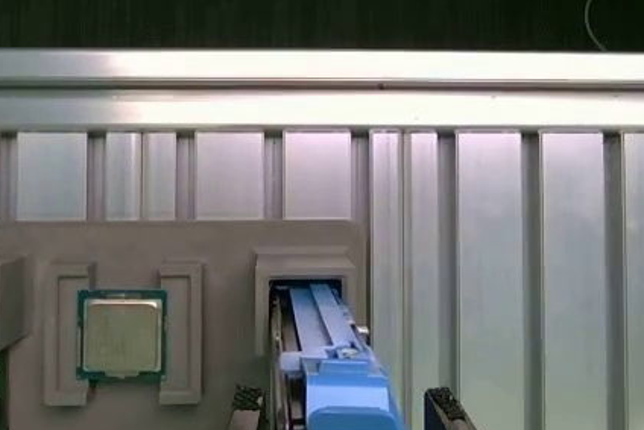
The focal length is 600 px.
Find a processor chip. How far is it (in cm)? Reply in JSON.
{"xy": [119, 322], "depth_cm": 24.4}
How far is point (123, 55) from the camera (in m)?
0.267
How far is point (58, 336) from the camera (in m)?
0.246
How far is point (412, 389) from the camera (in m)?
0.270
